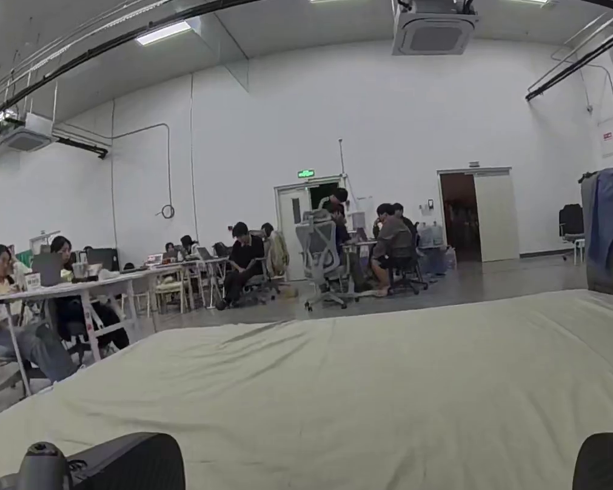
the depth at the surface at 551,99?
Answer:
6205 mm
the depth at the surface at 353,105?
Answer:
7082 mm
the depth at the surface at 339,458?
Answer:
446 mm
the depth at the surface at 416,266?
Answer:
4600 mm
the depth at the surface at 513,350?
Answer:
724 mm
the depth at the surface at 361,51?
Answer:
6993 mm
